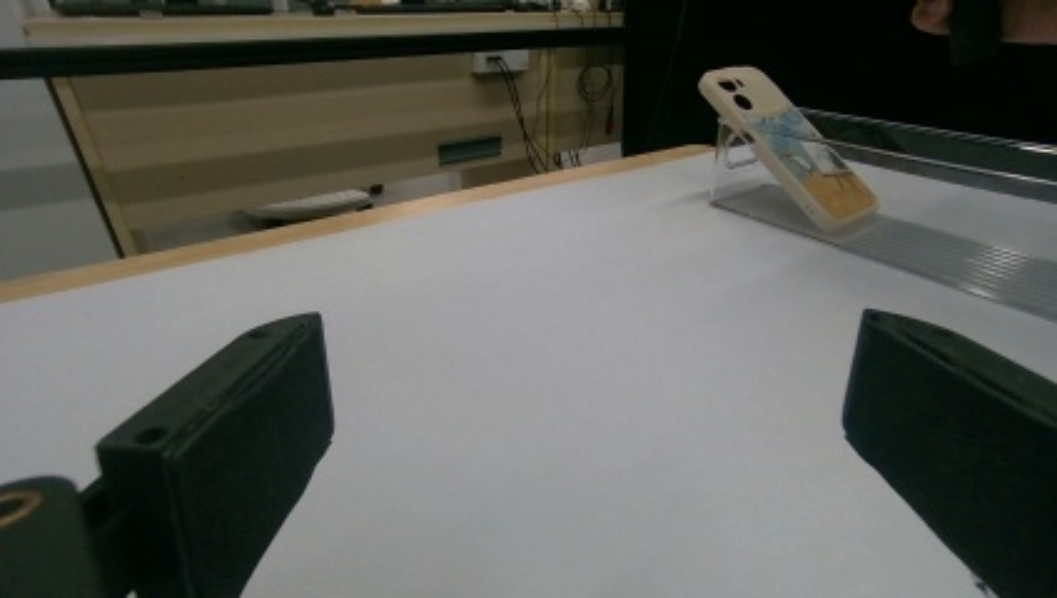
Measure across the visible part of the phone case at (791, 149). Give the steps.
Actual span ≈ 17.0 cm
Endpoints: (721, 67), (853, 220)
Span in pixels = √((853 − 721)² + (220 − 67)²) = 202 px
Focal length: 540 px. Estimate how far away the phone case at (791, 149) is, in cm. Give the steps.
Distance = focal length × actual span / span in pixels = 540 × 17.0 / 202 = 45.4 cm
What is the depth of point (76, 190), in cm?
112.5
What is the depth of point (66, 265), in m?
1.160
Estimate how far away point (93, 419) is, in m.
0.233
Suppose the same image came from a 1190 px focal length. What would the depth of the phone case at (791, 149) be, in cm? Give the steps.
Distance = focal length × actual span / span in pixels = 1190 × 17.0 / 202 = 100.1 cm
